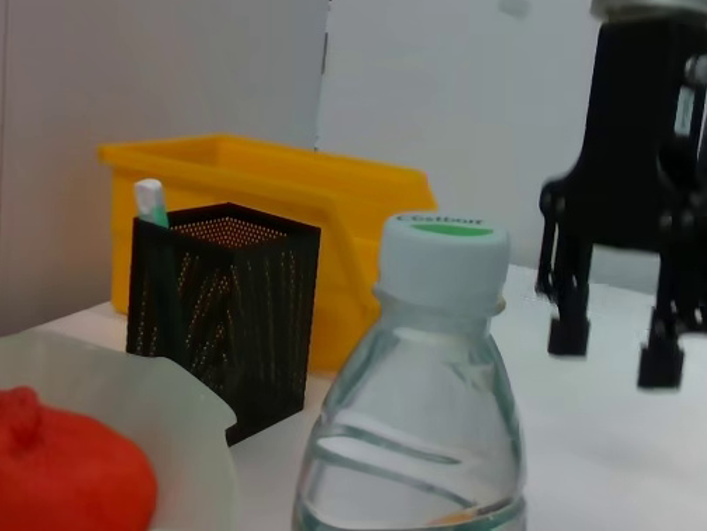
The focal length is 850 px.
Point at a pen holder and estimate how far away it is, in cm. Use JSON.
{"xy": [222, 281], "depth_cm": 42.1}
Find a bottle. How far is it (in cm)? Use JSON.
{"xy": [415, 447], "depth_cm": 19.6}
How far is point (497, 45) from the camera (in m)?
0.874
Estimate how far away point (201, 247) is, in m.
0.424
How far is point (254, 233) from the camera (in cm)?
49.7
